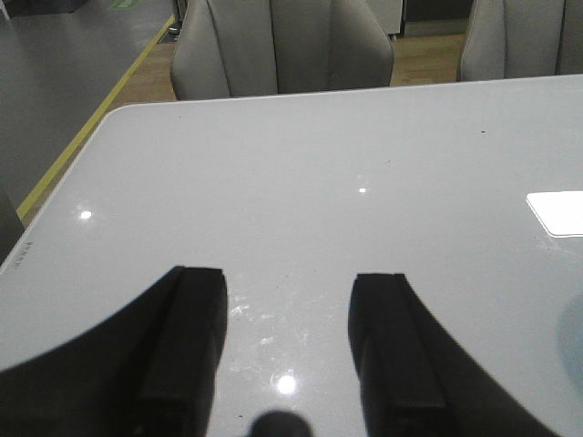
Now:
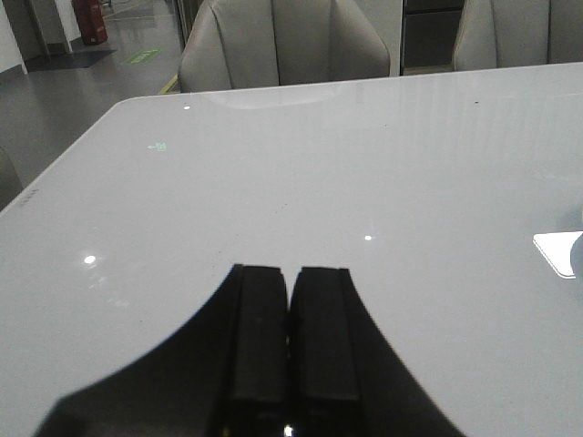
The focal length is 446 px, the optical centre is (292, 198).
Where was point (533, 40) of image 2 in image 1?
[544, 38]
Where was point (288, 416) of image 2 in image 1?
on the gripper
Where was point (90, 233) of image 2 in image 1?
[89, 308]
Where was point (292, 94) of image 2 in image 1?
[291, 108]
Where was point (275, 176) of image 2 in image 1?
[275, 232]
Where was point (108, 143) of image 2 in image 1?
[102, 174]
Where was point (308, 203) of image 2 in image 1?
[308, 274]
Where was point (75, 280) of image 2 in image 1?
hidden
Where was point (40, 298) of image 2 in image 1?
hidden
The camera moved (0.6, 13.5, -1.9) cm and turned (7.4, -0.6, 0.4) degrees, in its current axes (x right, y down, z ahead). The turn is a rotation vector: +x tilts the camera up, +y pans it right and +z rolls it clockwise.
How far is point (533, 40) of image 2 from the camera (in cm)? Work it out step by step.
Same point in image 1: (544, 38)
Lens distortion: small
Without the rotation = (544, 38) rotated by (-7.4, 0.6, -0.4) degrees = (540, 98)
Parallax in y = 98 - 40 = 58 px
Pixels from centre = 98 - 198 = -100 px
Depth = (focal length * move down - pixels from centre * move ahead) / parallax = (446 * 13.5 - (-100) * (-1.9)) / 58 = (6021 - 190) / 58 = 5831 / 58 = 100.5 cm
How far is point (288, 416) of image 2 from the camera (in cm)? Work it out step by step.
Same point in image 1: it moves with the camera, so can't triangulate
Depth ≈ 7.7 cm
